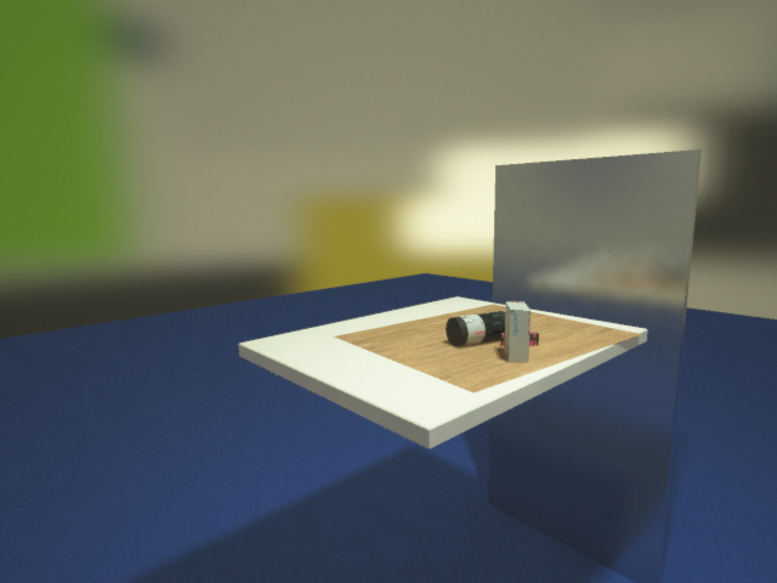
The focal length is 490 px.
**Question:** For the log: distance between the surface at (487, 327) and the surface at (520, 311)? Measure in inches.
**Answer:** 5

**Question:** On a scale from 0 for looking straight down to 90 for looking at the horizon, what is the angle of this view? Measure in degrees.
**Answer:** 80

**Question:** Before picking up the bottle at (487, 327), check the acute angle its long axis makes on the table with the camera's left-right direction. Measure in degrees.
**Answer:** 26

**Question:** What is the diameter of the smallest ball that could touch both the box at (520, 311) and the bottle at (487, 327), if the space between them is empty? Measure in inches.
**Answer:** 2

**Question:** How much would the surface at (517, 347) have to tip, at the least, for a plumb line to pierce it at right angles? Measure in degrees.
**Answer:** 90

